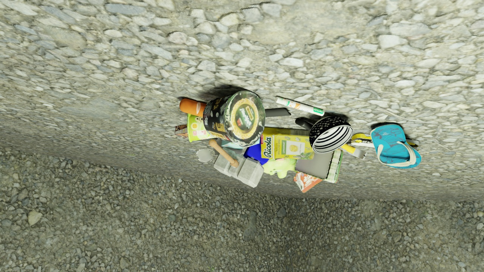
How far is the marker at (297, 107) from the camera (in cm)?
88.2
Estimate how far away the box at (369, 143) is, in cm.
110.9
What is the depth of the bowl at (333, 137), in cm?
96.3
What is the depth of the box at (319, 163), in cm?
120.0
